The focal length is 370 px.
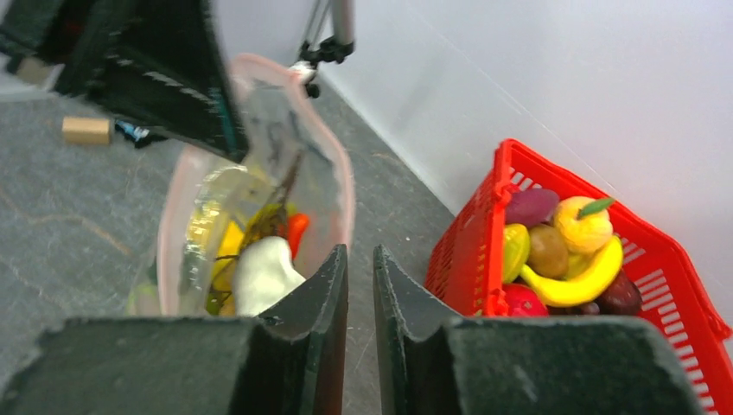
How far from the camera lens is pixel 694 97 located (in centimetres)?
49.4

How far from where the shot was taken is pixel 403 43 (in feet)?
2.452

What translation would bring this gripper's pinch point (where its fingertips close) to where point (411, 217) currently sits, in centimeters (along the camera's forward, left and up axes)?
(55.0, -9.0, 0.1)

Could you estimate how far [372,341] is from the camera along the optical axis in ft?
1.664

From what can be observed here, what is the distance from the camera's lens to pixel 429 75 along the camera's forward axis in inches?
28.91

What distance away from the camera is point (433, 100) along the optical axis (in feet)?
2.439

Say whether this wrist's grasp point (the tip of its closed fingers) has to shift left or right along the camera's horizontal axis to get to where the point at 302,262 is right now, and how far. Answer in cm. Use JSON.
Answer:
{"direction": "left", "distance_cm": 3.8}

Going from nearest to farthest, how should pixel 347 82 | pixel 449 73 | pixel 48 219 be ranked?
pixel 48 219 < pixel 449 73 < pixel 347 82

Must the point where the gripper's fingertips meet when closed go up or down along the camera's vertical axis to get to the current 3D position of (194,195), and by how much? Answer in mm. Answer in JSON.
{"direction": "up", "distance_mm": 24}

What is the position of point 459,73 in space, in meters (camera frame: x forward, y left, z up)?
(0.693, -0.176, 0.252)

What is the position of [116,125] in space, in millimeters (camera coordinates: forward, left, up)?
(538, 361, 120)

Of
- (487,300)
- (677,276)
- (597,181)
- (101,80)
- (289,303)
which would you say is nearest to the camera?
(289,303)

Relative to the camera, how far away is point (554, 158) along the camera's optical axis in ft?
2.066

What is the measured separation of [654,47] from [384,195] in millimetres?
454

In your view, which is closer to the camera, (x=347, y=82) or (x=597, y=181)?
(x=597, y=181)

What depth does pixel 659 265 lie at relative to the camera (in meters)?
0.539

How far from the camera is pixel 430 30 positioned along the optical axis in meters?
0.703

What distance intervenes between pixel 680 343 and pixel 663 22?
0.415 meters

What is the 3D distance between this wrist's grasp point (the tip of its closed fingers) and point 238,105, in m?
0.099

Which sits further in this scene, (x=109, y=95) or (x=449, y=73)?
(x=449, y=73)

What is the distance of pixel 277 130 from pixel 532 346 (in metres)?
0.231

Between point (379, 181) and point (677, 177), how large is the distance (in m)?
0.462

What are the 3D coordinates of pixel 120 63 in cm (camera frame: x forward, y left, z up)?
(14.6, 9.6, 5.7)

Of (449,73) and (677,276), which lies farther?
(449,73)

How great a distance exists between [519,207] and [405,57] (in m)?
0.442

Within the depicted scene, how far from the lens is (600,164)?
0.589 m
